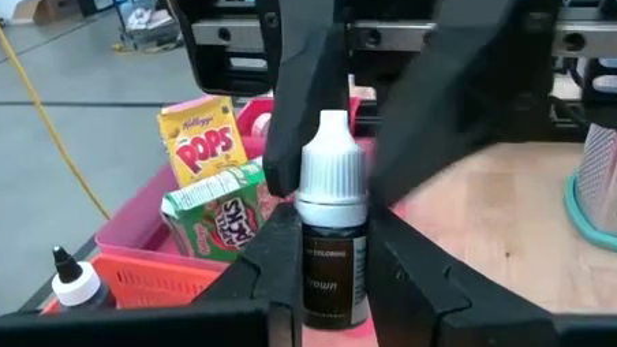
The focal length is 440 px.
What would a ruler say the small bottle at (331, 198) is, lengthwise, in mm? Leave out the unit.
47
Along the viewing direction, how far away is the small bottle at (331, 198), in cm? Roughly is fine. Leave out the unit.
9
